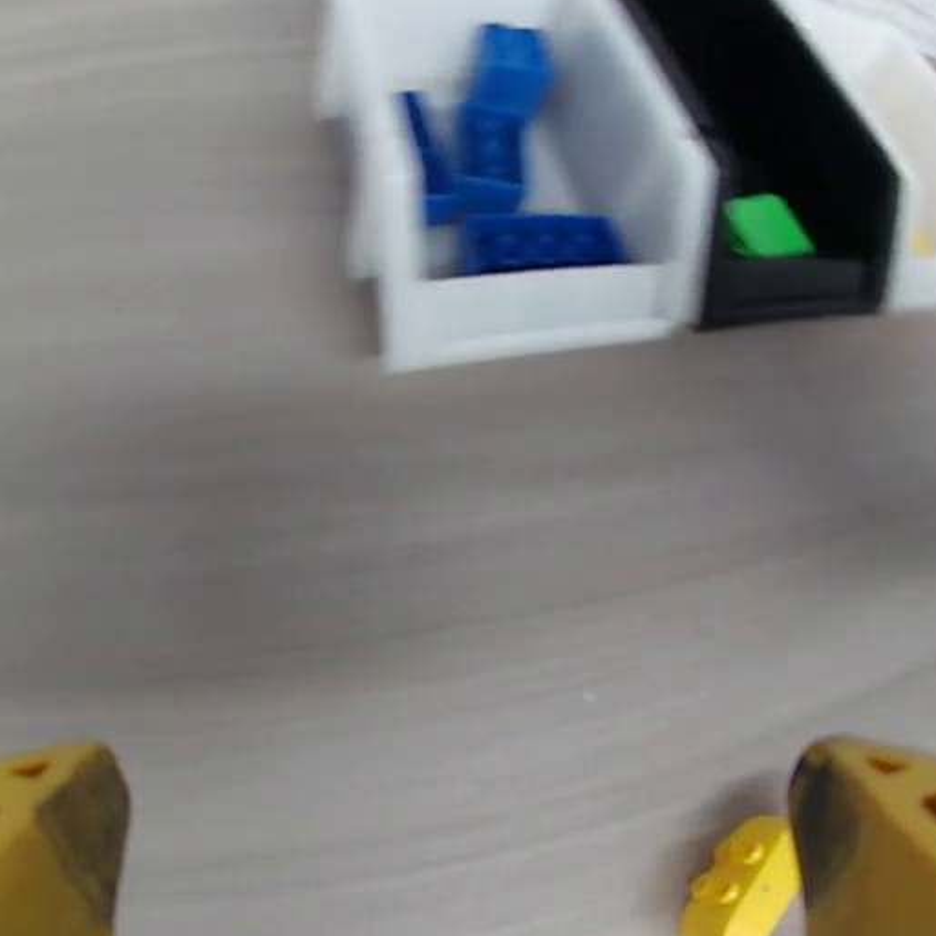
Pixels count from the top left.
1. Would cropping away the left half of this picture keep the yellow lego at pixel (x=744, y=894) in view?
yes
2. If y grows downward from the top of the photo, does the green brick at pixel (x=765, y=227) have a bigger y than the yellow lego at pixel (x=744, y=894)?
no
3. Panning which way, right or left, would bring the yellow lego at pixel (x=744, y=894) through the centre of the view before it exits?
right
4. If a horizontal line swept up the image from its bottom edge, which would it touch first, the yellow lego at pixel (x=744, y=894) or the green brick at pixel (x=765, y=227)?
the yellow lego
